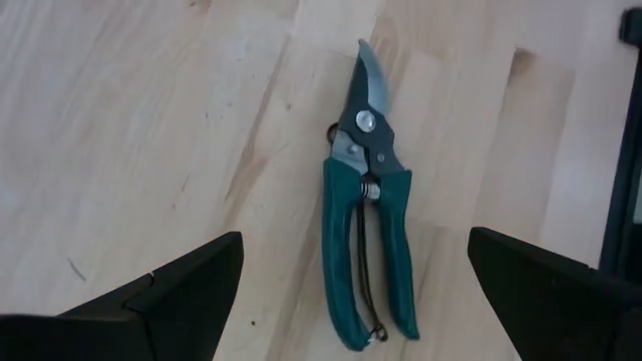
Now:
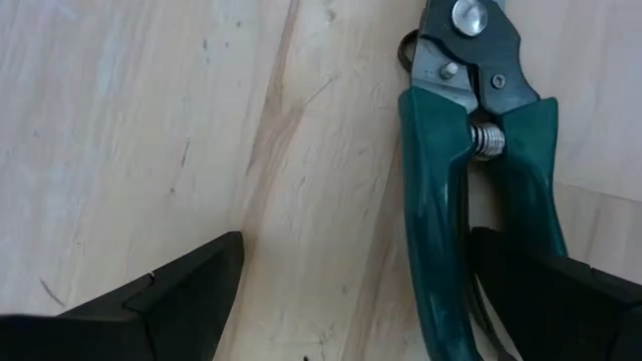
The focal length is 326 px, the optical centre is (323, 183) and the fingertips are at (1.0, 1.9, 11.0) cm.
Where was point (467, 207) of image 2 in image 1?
[364, 228]
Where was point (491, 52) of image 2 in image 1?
[377, 141]
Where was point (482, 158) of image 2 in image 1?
[368, 200]
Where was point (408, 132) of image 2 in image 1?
[326, 184]
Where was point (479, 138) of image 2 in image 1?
[365, 190]
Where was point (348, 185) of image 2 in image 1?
[289, 211]
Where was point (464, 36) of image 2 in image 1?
[362, 132]
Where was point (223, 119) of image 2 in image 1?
[213, 163]
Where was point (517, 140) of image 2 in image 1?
[386, 192]
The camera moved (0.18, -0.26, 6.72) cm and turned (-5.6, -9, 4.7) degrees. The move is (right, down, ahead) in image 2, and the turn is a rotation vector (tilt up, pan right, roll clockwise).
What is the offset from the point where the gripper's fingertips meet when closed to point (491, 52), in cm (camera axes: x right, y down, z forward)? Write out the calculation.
Same point in image 1: (377, 141)
Lens distortion: small
Without the rotation = (377, 141) rotated by (5.6, 9, -4.7) degrees = (428, 99)
Disparity in x = 428 - 491 = -63 px
Pixels from centre = 428 - 323 = 105 px
Depth = (focal length * move right - pixels from centre * move ahead) / disparity = (326 * 0.18 - 105 * 6.72) / (-63) = (58.68 - 705.6) / (-63) = -646.92 / (-63) = 10.3 cm
Right of the camera = (x - centre x) * depth / focal length = (491 - 323) * 10.3 / 326 = 5.3 cm
Down from the camera = (y - centre y) * depth / focal length = (52 - 183) * 10.3 / 326 = -4.1 cm
Offset = (right, down, depth) - fingertips = (5.3, -4.1, 10.3) - (1.0, 1.9, 11.0) = (4.3, -6.0, -0.7) cm
Would the fingertips close on that exact spot? no
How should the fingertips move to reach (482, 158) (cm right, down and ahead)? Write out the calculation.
Same point in image 1: (368, 200)
Lens distortion: small
Without the rotation = (368, 200) rotated by (5.6, 9, -4.7) degrees = (422, 162)
Disparity in x = 422 - 482 = -60 px
Pixels from centre = 422 - 323 = 99 px
Depth = (focal length * move right - pixels from centre * move ahead) / disparity = (326 * 0.18 - 99 * 6.72) / (-60) = (58.68 - 665.28) / (-60) = -606.6 / (-60) = 10.1 cm
Right of the camera = (x - centre x) * depth / focal length = (482 - 323) * 10.1 / 326 = 4.9 cm
Down from the camera = (y - centre y) * depth / focal length = (158 - 183) * 10.1 / 326 = -0.8 cm
Offset = (right, down, depth) - fingertips = (4.9, -0.8, 10.1) - (1.0, 1.9, 11.0) = (3.9, -2.7, -0.9) cm
Would the fingertips close on that exact spot? no
